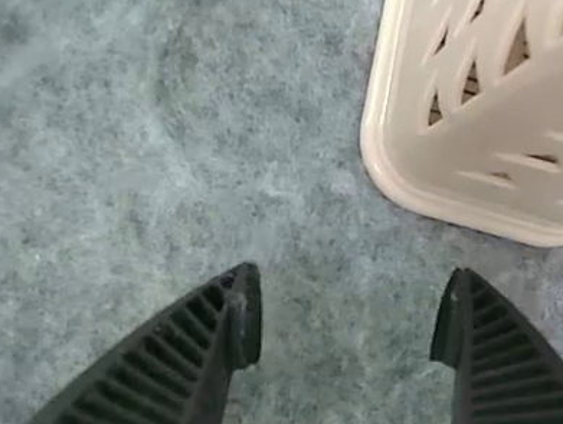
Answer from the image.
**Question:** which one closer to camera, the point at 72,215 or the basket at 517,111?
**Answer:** The basket at 517,111, I think.

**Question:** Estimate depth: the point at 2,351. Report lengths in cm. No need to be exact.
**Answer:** The point at 2,351 sits about 14 cm away.

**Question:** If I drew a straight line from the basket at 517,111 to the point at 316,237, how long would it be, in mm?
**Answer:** Just about 63 mm.

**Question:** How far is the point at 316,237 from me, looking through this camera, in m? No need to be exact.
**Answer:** It's roughly 0.16 m from the lens.

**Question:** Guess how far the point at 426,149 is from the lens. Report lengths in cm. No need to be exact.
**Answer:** That's 14 cm.

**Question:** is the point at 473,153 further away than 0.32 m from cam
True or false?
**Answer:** false

